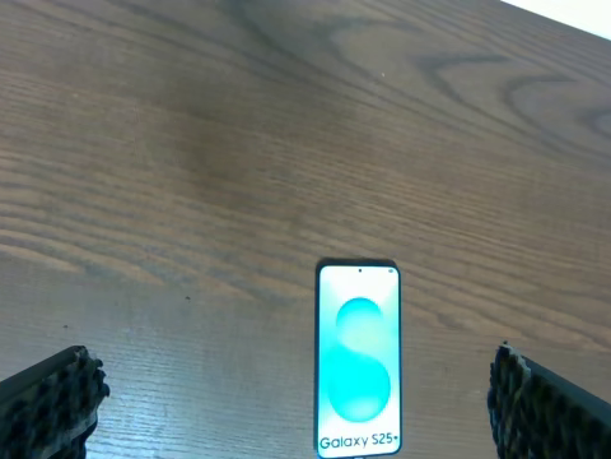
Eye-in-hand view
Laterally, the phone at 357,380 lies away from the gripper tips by 0.048 m right.
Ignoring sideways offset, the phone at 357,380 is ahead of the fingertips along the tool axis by 0.183 m.
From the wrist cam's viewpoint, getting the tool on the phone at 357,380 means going down.
